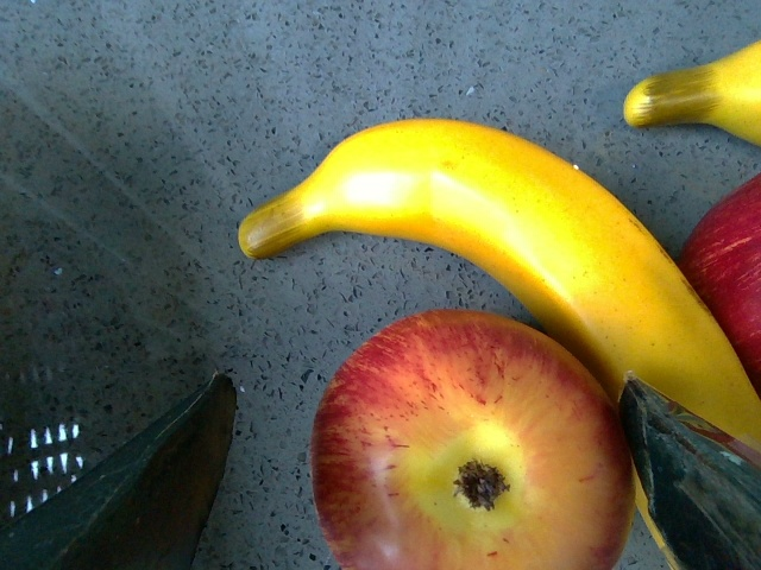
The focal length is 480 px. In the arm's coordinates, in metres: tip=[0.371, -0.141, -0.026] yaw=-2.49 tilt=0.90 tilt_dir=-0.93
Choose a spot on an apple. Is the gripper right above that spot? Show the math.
Apple: pixel (469, 450)
Spot straight below the gripper: (421, 392)
Offset right in the image ≈ 0.007 m
Offset up in the image ≈ -0.013 m
Image right, in the arm's axes = (cos(yaw), sin(yaw)) = (cos(-2.49), sin(-2.49)) = (-0.795, -0.606)
Image up, in the arm's axes = (-sin(yaw), cos(yaw)) = (0.606, -0.795)
Move = offset right × image right + offset up × image up = 0.007 × (-0.795, -0.606) + (-0.013) × (0.606, -0.795) = (-0.013, 0.006) m
Goal = tip + move = (0.371, -0.141) + (-0.013, 0.006) = (0.358, -0.135) m
Distance to move = √((-0.013)² + 0.006²) = 0.014 m
Lined up (within 0.02 m)? 0.014 < 0.02, so yes
